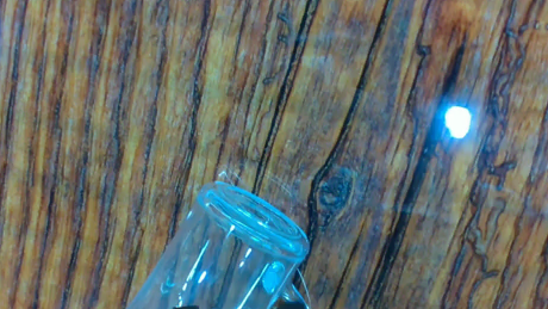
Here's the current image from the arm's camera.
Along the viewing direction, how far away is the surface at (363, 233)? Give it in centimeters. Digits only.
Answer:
35.7
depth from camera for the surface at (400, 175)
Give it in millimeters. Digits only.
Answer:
349
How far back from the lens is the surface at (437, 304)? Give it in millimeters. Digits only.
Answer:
365
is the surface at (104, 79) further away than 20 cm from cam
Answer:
yes
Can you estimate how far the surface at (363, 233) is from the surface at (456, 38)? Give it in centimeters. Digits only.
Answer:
13.2
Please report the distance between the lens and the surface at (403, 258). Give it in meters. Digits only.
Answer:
0.360
